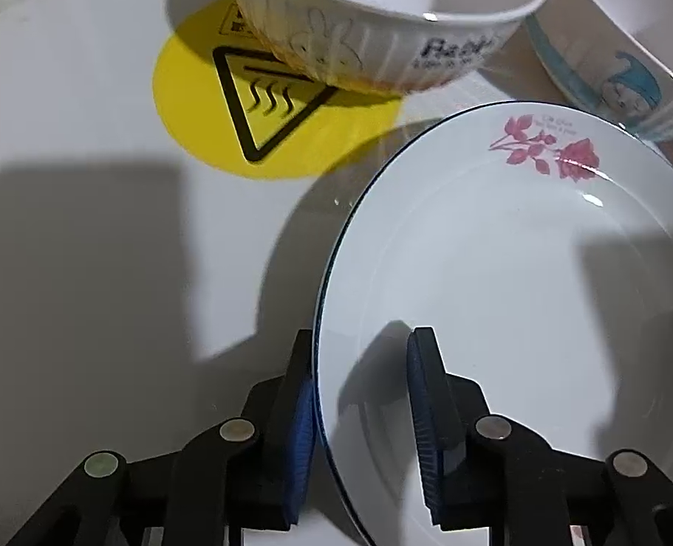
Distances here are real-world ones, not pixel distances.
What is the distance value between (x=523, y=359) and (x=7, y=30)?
257 mm

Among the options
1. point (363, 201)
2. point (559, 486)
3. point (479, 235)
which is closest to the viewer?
point (559, 486)

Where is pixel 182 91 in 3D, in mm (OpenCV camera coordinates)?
(-58, -65, 151)

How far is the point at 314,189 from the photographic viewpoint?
0.148 m

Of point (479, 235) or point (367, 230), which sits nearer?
point (367, 230)

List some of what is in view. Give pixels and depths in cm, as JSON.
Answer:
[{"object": "yellow hot-surface sticker", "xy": [267, 102], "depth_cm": 15.5}]

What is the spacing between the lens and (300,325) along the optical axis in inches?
5.31

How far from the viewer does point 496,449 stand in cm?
7.4

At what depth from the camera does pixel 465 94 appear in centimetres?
17.1

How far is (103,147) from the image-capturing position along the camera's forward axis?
0.461ft

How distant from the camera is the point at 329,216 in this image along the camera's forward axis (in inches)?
5.75

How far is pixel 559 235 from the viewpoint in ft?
0.497

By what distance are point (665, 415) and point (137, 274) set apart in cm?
19.5

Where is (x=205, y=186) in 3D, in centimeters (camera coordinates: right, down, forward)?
(-4.3, -2.8, 14.3)

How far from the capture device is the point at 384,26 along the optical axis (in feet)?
0.336

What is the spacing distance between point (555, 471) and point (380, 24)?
10.7 cm

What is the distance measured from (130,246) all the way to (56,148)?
0.051 m

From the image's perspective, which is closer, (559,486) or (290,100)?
(559,486)
